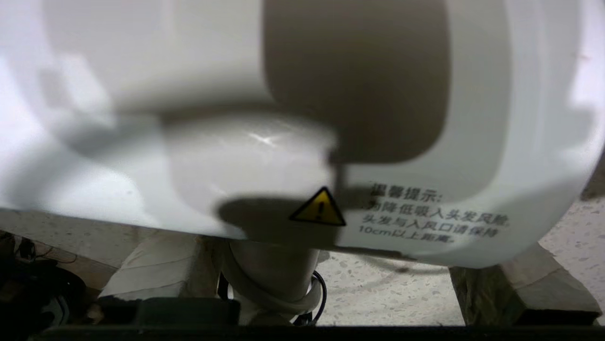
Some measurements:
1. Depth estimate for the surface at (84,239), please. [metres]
Along the camera's viewing axis, the surface at (84,239) is 0.159 metres out.
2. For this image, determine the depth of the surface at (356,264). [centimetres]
The depth of the surface at (356,264) is 17.0 centimetres.
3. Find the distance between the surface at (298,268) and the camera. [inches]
The estimated depth of the surface at (298,268) from the camera is 4.6 inches.
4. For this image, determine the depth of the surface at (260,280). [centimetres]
The surface at (260,280) appears at a camera distance of 11.6 centimetres.
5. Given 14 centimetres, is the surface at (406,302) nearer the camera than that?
No
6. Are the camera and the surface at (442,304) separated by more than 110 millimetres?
Yes
